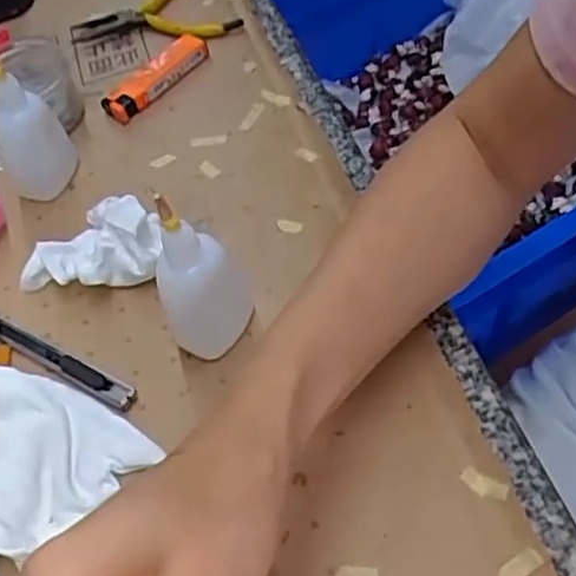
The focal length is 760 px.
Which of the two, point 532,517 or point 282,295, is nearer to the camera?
point 532,517

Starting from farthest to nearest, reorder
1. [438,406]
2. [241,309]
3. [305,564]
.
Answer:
[241,309], [438,406], [305,564]

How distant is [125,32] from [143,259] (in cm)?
23.1

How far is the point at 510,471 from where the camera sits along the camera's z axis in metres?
0.337

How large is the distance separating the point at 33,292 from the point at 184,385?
110 mm

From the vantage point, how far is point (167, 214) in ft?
1.021

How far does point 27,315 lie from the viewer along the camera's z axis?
16.12 inches

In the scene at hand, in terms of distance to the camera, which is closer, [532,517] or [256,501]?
[256,501]

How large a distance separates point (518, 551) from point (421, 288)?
0.114m

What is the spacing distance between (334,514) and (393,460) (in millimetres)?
35

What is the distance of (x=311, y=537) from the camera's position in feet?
1.056

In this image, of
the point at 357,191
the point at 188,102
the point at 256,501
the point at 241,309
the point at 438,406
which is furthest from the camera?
the point at 188,102

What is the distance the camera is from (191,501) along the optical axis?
230mm

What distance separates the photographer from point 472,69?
0.782 metres

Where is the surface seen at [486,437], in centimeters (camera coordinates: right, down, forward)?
(9.0, 6.7, 34.6)

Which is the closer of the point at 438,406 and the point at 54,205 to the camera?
the point at 438,406

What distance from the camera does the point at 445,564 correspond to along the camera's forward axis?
312 mm

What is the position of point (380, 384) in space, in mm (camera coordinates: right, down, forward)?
(43, 45, 358)

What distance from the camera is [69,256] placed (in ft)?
1.312

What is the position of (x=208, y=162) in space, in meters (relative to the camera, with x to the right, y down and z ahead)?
(-0.048, -0.076, 0.453)

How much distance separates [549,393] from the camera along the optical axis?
1.590ft

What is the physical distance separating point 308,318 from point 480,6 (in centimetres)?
58.9

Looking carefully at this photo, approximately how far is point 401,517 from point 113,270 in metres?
0.190
